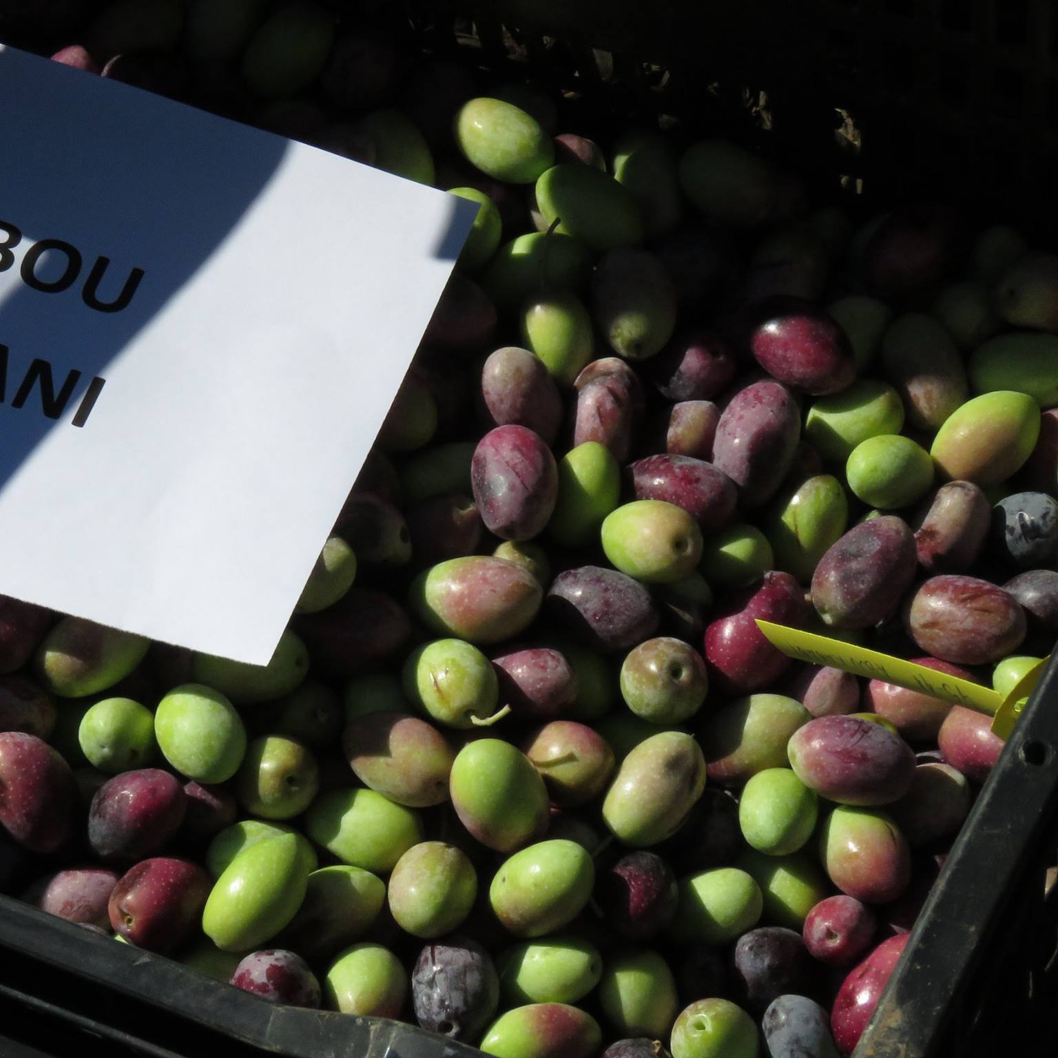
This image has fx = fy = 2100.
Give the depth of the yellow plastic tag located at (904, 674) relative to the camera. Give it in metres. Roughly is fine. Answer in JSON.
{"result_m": 0.43}

